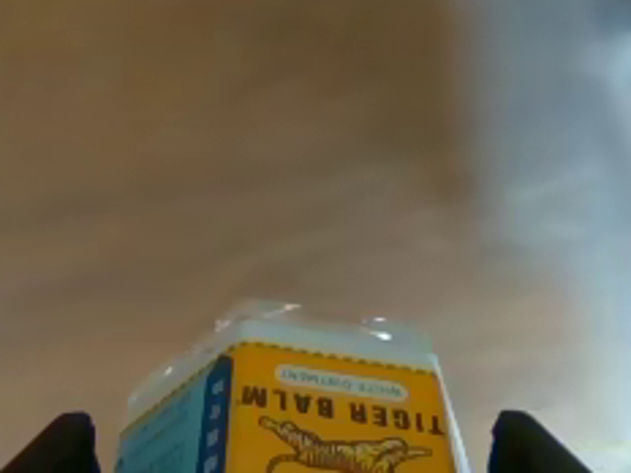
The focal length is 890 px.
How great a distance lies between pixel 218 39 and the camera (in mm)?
244

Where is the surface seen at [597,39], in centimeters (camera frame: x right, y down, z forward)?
(8.5, -6.0, 26.4)

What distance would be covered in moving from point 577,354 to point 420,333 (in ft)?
0.181

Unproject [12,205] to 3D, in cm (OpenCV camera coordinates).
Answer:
(-8.5, -0.9, 24.5)

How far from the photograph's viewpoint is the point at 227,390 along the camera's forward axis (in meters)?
0.090

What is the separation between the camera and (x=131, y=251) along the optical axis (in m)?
0.256

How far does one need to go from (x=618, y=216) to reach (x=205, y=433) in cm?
22.2

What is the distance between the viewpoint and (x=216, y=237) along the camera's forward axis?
25.9 centimetres

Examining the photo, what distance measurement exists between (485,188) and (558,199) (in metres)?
0.025

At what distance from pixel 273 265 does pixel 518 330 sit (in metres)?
0.083

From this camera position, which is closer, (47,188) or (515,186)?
(47,188)

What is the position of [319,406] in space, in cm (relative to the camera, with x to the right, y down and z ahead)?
(0.0, 1.6, 8.9)

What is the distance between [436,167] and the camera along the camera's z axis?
266mm

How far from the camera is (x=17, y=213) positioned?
0.808ft

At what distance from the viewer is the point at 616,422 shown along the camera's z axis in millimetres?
304

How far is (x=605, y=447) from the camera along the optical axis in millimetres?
305

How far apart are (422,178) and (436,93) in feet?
0.084

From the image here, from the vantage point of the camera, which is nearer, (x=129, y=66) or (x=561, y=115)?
(x=129, y=66)

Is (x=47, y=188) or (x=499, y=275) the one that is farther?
(x=499, y=275)

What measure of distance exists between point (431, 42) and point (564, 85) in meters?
0.044

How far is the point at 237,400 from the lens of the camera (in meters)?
0.088
